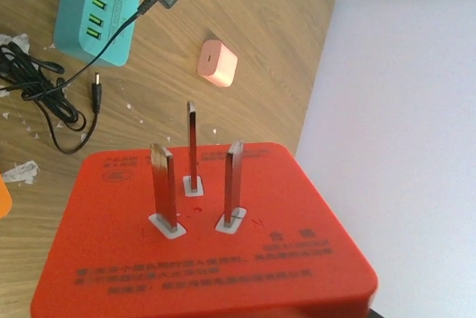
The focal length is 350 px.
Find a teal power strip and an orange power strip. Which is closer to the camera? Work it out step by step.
Teal power strip: at (98, 1), depth ≈ 25.0 cm
Orange power strip: at (258, 307), depth ≈ 6.0 cm
Comparison: 6.0 < 25.0
Closer to the camera: orange power strip
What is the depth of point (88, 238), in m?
0.074
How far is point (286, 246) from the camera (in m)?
0.072
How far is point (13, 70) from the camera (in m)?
0.228
